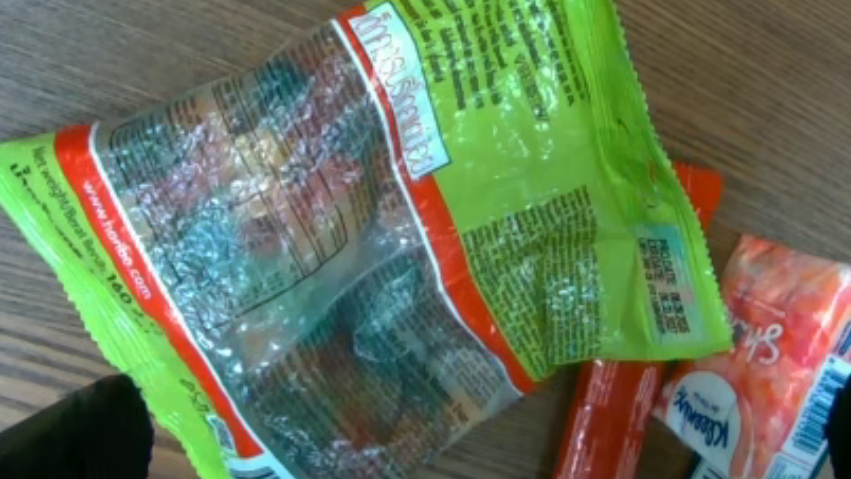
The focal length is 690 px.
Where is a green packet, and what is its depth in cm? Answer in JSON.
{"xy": [386, 227], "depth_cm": 18.5}
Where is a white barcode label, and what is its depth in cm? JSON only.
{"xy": [803, 444], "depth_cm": 19.9}
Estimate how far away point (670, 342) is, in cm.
21.3
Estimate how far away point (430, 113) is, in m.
0.180
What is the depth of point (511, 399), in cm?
21.3
